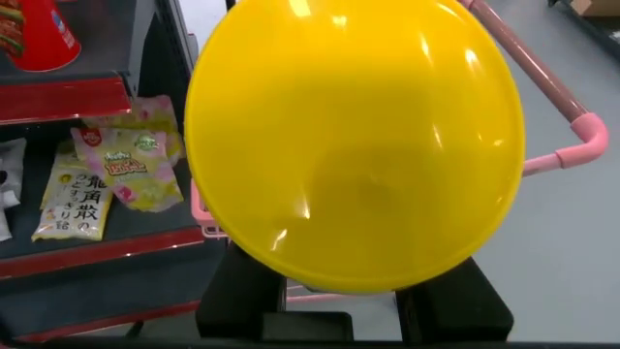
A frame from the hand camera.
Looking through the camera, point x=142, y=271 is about 40.7 in away.
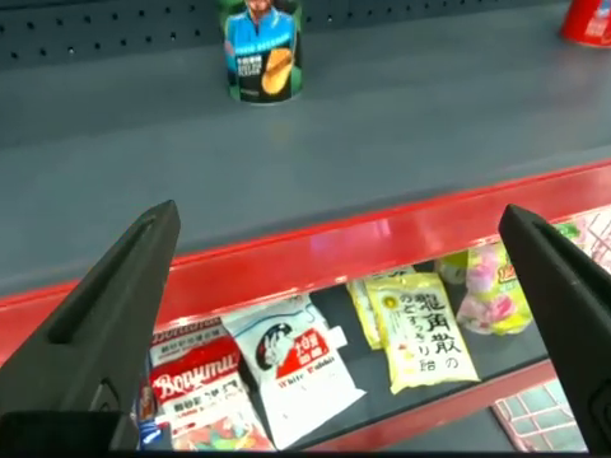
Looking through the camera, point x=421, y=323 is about 25.5 in away.
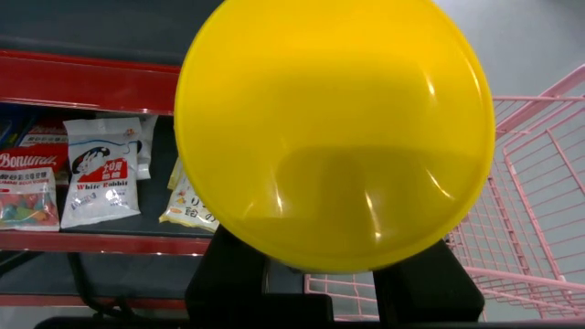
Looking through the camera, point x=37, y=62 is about 8.4 in away.
